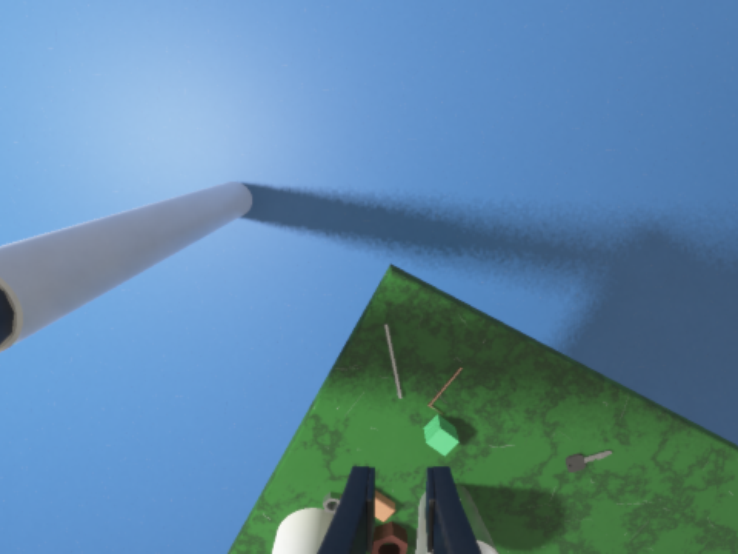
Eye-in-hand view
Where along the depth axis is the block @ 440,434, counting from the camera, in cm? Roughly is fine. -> roughly 47 centimeters
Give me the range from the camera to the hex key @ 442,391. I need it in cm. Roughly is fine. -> roughly 48 centimeters
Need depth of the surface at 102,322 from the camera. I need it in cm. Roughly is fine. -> roughly 133 centimeters
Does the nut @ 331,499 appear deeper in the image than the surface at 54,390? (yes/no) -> no
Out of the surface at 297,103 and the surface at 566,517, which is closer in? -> the surface at 566,517
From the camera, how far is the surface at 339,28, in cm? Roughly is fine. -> roughly 111 centimeters
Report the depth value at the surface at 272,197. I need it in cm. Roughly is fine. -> roughly 123 centimeters
